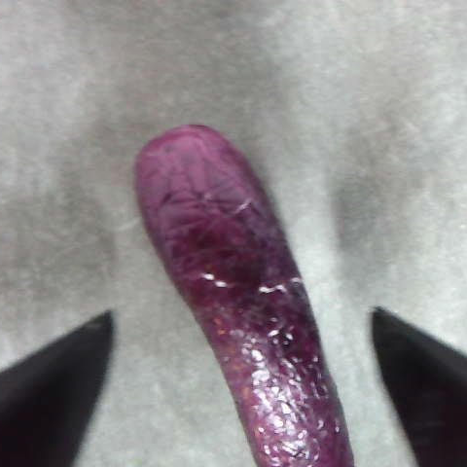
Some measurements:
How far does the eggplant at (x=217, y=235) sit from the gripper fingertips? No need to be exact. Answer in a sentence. The Euclidean distance from the gripper fingertips to the eggplant at (x=217, y=235) is 3 cm.
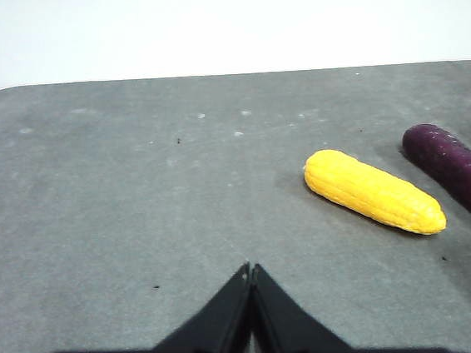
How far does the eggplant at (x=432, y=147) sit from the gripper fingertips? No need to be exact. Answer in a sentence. The Euclidean distance from the gripper fingertips to the eggplant at (x=432, y=147) is 32 cm.
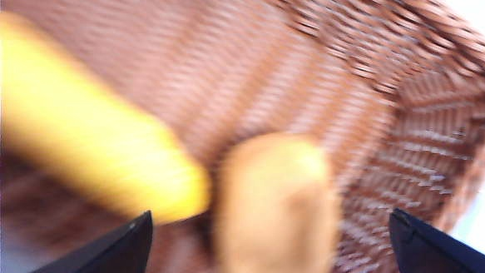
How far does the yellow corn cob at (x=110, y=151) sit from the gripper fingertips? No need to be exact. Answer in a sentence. The Euclidean distance from the gripper fingertips to the yellow corn cob at (x=110, y=151) is 10 cm.
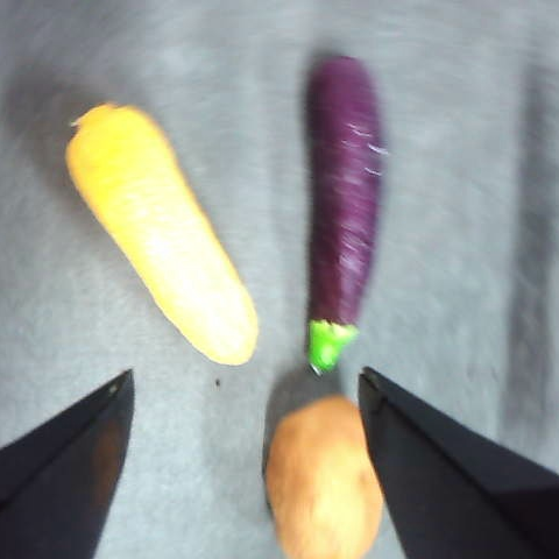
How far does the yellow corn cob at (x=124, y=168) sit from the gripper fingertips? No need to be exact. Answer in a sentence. The Euclidean distance from the gripper fingertips to the yellow corn cob at (x=124, y=168) is 13 cm.
